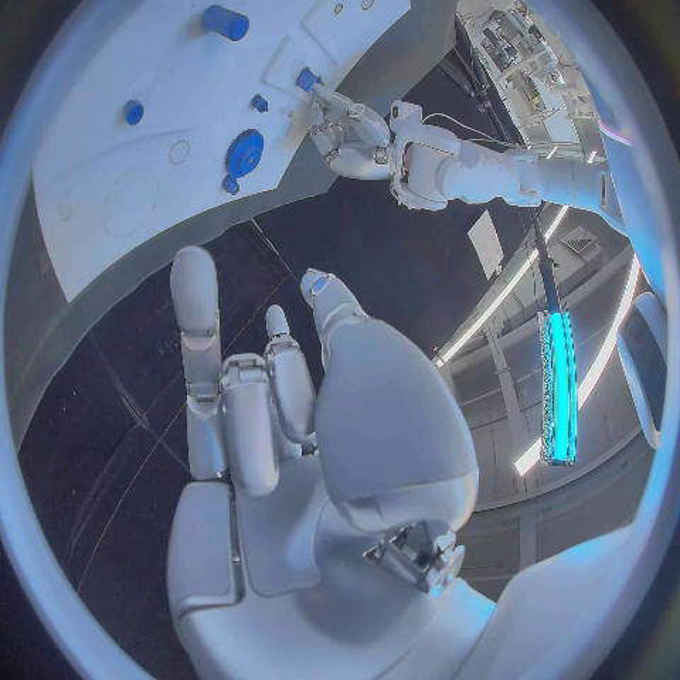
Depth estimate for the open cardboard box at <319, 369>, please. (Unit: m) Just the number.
Open cardboard box not visible.

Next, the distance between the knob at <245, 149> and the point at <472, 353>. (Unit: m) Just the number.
3.75

